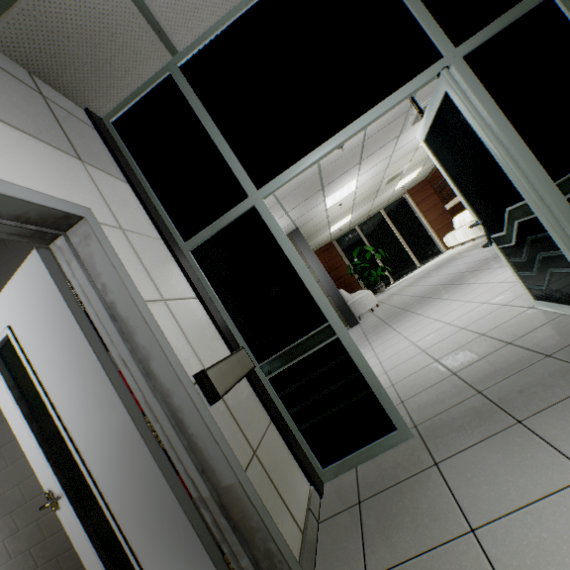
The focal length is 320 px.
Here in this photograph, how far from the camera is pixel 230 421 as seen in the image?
170 centimetres

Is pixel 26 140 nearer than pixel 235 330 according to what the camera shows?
Yes

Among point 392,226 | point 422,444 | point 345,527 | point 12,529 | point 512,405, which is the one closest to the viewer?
point 345,527

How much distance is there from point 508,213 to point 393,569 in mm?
2398

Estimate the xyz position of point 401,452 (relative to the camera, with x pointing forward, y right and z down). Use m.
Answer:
(2.05, 0.76, 1.11)

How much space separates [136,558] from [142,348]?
1.09 meters

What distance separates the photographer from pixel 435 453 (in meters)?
1.85

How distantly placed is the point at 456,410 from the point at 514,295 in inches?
86.7

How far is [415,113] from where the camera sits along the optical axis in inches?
248

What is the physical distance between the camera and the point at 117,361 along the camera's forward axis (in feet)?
5.06

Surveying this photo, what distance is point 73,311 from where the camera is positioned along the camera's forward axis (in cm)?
153

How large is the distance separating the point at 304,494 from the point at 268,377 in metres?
0.78

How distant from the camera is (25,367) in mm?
1769

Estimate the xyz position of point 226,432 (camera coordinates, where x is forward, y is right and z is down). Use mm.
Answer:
(1604, -303, 762)

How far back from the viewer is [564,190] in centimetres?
203

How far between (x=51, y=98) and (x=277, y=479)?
2.75 m

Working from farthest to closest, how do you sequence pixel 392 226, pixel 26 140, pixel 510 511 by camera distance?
pixel 392 226, pixel 26 140, pixel 510 511

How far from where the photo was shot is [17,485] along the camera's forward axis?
2585mm

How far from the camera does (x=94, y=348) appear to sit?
1502mm

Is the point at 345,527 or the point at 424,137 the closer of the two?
the point at 345,527

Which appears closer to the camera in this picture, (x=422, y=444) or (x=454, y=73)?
(x=422, y=444)

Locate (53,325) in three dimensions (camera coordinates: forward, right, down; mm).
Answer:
(1579, -1157, 203)

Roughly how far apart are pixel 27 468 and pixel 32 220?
2381mm
